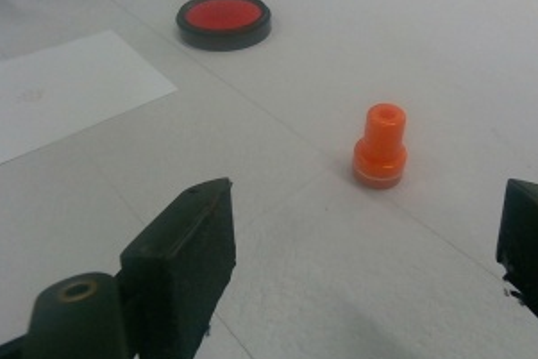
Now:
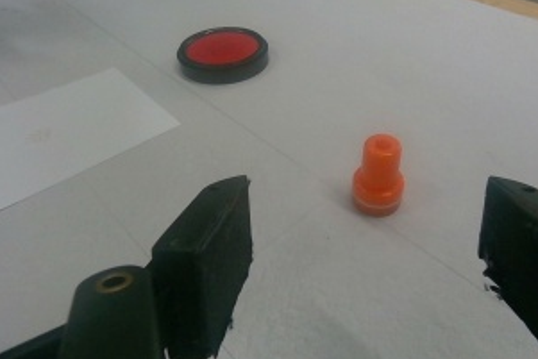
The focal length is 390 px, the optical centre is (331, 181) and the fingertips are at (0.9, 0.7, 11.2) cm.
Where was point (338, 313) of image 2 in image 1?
[334, 284]
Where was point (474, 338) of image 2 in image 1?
[472, 314]
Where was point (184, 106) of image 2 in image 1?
[183, 71]
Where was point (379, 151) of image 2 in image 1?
[383, 121]
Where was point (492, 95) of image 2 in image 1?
[500, 73]
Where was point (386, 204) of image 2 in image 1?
[388, 177]
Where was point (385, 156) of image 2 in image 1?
[388, 126]
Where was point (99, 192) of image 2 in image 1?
[92, 154]
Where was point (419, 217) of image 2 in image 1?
[420, 191]
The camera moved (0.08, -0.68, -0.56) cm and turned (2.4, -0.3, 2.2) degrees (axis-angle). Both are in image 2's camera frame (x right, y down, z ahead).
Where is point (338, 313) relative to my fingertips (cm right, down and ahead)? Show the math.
Same point in image 1: (334, 284)
Lens distortion: small
Without the rotation = (334, 284) rotated by (-2.4, 0.3, -2.2) degrees = (340, 301)
Shift in y = 301 - 313 = -12 px
Pixels from centre = 301 - 181 = 120 px
Depth = (focal length * move down - pixels from centre * move ahead) / shift = (390 * (-0.68) - 120 * (-0.56)) / (-12) = (-265.2 - (-67.2)) / (-12) = -198 / (-12) = 16.5 cm
Right of the camera = (x - centre x) * depth / focal length = (338 - 331) * 16.5 / 390 = 0.3 cm
Down from the camera = (y - centre y) * depth / focal length = (313 - 181) * 16.5 / 390 = 5.6 cm
Offset = (right, down, depth) - fingertips = (0.3, 5.6, 16.5) - (0.9, 0.7, 11.2) = (-0.6, 4.9, 5.3) cm
Between the fingers? no
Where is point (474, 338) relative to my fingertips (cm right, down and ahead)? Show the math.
Same point in image 1: (472, 314)
Lens distortion: small
Without the rotation = (472, 314) rotated by (-2.4, 0.3, -2.2) degrees = (482, 327)
Shift in y = 327 - 338 = -11 px
Pixels from centre = 327 - 181 = 146 px
Depth = (focal length * move down - pixels from centre * move ahead) / shift = (390 * (-0.68) - 146 * (-0.56)) / (-11) = (-265.2 - (-81.76)) / (-11) = -183.44 / (-11) = 16.7 cm
Right of the camera = (x - centre x) * depth / focal length = (474 - 331) * 16.7 / 390 = 6.1 cm
Down from the camera = (y - centre y) * depth / focal length = (338 - 181) * 16.7 / 390 = 6.7 cm
Offset = (right, down, depth) - fingertips = (6.1, 6.7, 16.7) - (0.9, 0.7, 11.2) = (5.2, 6.0, 5.5) cm
Between the fingers? no
